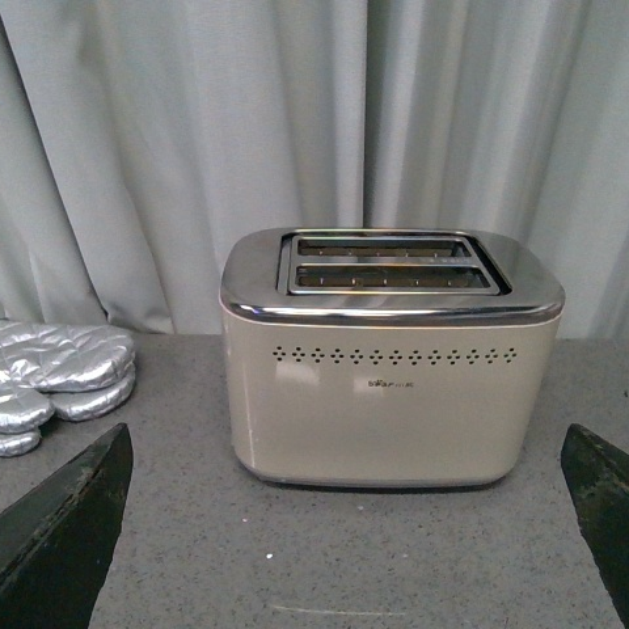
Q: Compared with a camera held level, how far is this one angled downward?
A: 30 degrees
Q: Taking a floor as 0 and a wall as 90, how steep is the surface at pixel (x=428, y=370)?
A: 89 degrees
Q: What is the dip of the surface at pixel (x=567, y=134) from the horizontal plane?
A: 88 degrees
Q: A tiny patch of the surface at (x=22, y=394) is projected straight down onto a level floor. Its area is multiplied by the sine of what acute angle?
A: 87 degrees
